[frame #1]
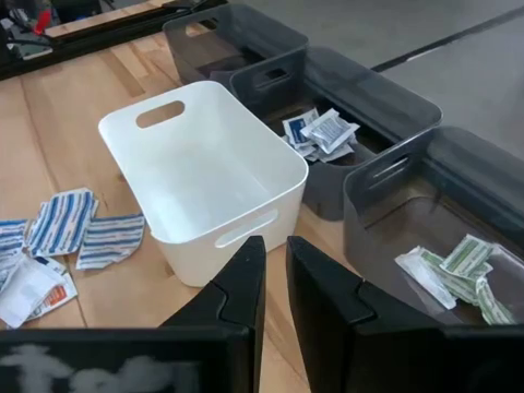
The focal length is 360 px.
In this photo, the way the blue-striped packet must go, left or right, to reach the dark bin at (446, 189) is right.
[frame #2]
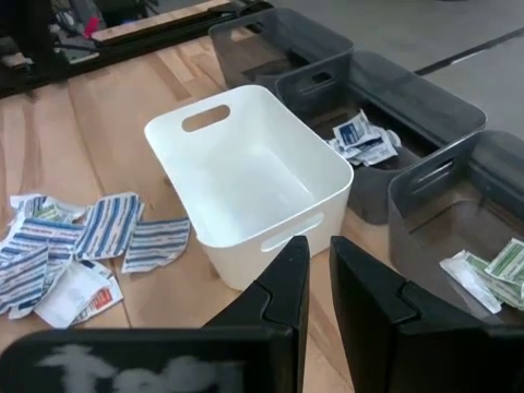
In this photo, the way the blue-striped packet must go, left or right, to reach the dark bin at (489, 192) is right.
